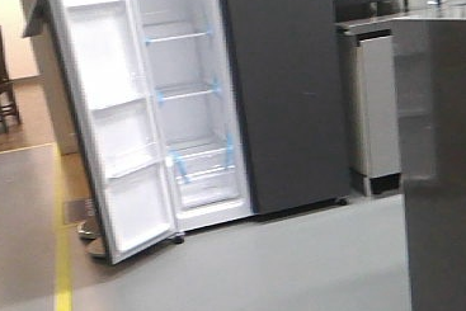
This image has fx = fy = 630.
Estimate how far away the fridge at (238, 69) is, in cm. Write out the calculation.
Physical size ≈ 115.3 cm
Edges: (67, 97), (334, 55)
Size in pixels = √((334 − 67)² + (97 − 55)²) = 270 px
Distance = focal length × physical size / size in pixels = 630 × 115.3 / 270 = 269.0 cm
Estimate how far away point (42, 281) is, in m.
2.59
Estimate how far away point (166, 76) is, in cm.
307.7
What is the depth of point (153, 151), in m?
2.60
